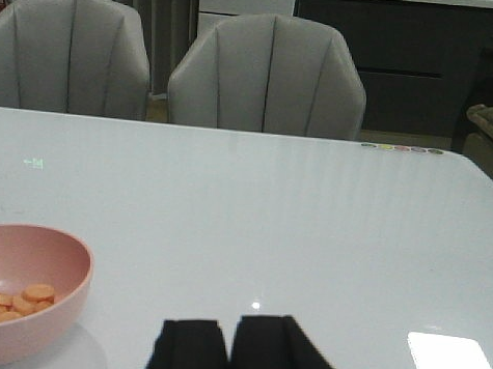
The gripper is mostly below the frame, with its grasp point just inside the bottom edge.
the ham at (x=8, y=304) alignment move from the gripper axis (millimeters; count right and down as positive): -164, 129
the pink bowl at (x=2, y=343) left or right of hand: left
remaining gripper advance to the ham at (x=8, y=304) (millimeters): 245
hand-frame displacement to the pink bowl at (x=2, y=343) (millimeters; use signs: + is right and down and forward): -134, 110, 165
